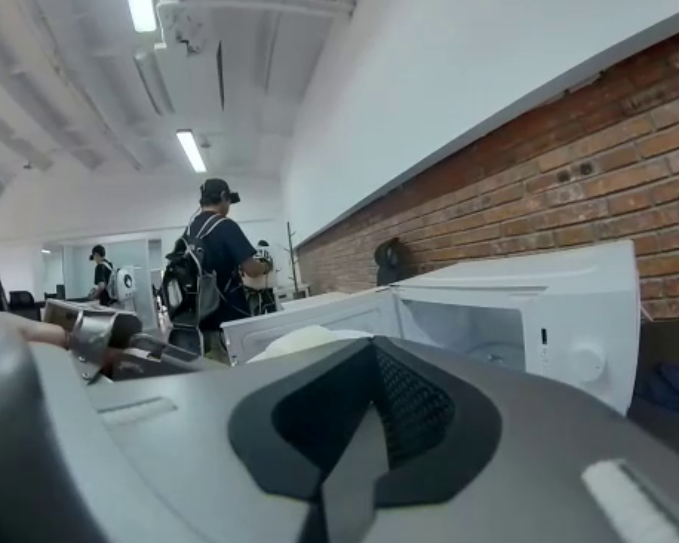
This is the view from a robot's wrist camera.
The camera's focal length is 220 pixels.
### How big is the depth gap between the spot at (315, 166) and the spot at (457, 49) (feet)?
Approx. 5.7 feet

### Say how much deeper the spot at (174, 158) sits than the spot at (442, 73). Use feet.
Approx. 9.6 feet

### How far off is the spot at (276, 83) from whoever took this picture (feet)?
Approx. 6.9 feet

